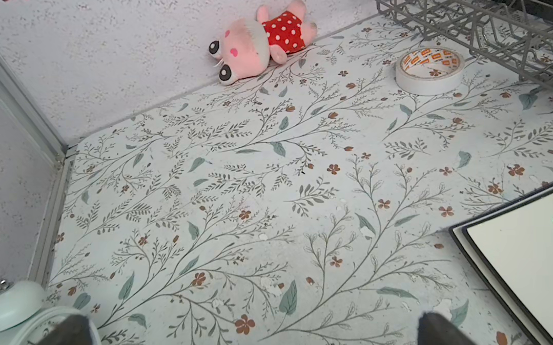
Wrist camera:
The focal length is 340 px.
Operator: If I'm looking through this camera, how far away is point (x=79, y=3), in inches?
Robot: 22.0 in
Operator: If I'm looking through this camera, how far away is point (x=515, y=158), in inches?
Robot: 16.1 in
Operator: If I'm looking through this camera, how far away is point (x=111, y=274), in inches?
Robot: 16.9 in
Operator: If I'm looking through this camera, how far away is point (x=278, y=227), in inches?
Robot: 16.5 in
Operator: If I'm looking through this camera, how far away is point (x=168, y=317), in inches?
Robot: 14.8 in
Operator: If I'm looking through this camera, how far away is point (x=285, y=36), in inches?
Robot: 25.3 in
